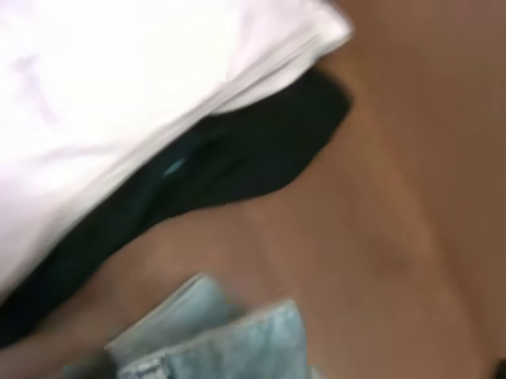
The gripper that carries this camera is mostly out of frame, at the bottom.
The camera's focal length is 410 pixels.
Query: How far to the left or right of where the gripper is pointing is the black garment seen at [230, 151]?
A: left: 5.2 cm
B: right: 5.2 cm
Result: A
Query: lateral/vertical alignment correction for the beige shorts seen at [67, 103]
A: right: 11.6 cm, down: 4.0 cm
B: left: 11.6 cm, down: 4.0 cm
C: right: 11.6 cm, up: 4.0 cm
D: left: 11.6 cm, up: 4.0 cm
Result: D
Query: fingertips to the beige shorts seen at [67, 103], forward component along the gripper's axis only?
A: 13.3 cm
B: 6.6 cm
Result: A
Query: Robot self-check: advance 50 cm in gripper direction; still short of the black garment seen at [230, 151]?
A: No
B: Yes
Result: A
